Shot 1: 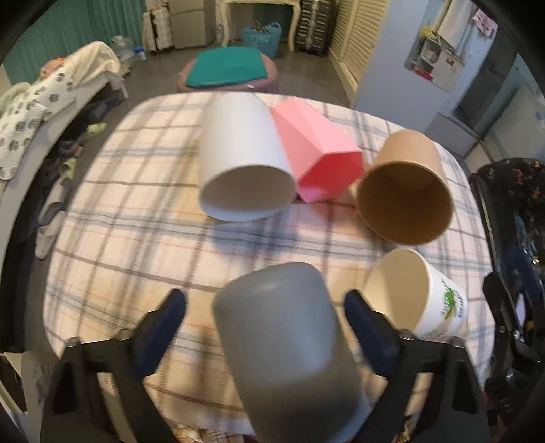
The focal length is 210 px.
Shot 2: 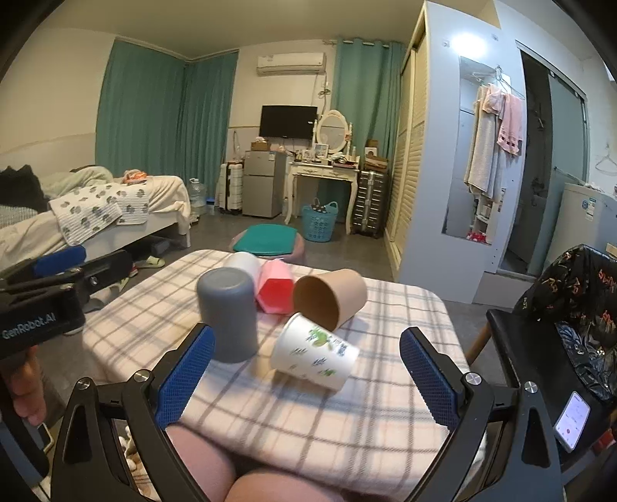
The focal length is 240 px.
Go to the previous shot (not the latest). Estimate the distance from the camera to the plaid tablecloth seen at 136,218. It's about 6.9 inches away.
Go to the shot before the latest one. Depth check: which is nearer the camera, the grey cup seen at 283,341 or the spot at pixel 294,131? Looks like the grey cup seen at 283,341.
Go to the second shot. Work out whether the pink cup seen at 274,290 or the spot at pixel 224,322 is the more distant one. I'd go with the pink cup seen at 274,290.
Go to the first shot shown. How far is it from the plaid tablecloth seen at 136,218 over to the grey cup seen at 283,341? Roughly 6.8 inches.
